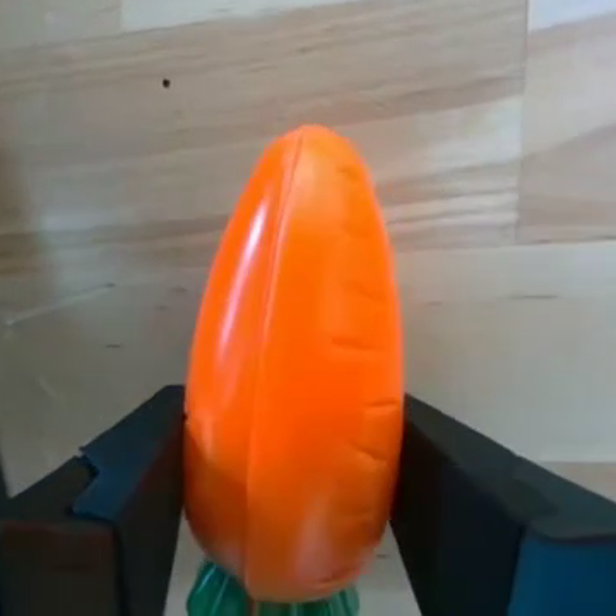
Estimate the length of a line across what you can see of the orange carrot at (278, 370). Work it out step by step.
Physical span ≈ 3.2 cm
Endpoints: (189, 370), (402, 370)
Span in pixels = 402 − 189 = 213 px
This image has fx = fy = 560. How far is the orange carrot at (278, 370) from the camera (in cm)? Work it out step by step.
Depth = focal length × physical span ÷ span in pixels = 560 × 3.2 ÷ 213 = 8.4 cm
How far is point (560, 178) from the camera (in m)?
0.090
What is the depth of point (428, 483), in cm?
7.9
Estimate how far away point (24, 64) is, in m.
0.101
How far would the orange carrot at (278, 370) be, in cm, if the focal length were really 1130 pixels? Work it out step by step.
Depth = focal length × physical span ÷ span in pixels = 1130 × 3.2 ÷ 213 = 17.0 cm
